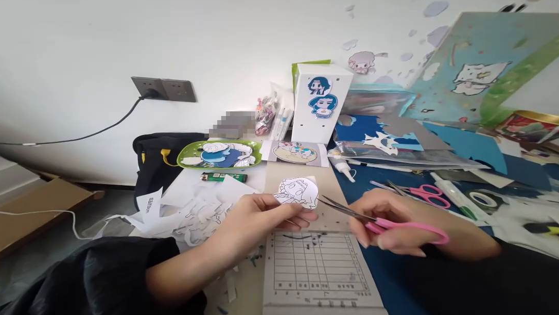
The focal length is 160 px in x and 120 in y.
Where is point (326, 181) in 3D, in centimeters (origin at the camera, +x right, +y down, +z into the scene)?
(8.6, 5.8, 30.8)

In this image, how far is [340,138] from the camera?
340 millimetres

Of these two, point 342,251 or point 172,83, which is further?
point 172,83

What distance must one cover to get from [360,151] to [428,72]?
38.0 cm

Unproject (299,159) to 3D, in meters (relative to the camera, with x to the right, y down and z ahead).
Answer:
(0.042, 0.004, 0.345)

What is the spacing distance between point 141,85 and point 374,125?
682 mm

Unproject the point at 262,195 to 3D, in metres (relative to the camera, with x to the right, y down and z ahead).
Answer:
(-0.021, 0.061, 0.202)

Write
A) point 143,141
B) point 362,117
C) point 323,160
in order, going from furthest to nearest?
1. point 143,141
2. point 362,117
3. point 323,160

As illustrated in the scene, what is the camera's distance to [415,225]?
0.485ft

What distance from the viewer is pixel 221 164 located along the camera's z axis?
334 mm

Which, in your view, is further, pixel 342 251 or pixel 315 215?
pixel 342 251

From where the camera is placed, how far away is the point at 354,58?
1.324 feet

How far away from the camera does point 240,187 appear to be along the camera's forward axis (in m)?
0.30

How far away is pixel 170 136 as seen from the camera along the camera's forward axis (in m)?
0.56

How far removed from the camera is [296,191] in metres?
0.21

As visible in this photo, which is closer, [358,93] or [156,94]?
[358,93]

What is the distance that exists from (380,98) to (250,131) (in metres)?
0.38

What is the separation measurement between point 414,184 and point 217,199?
0.38 metres

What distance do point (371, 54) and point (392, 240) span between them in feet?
1.73

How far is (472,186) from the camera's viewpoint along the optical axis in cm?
34.1

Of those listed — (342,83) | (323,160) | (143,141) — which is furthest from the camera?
(143,141)

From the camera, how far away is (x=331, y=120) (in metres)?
0.35

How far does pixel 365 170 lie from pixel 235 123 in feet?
1.27
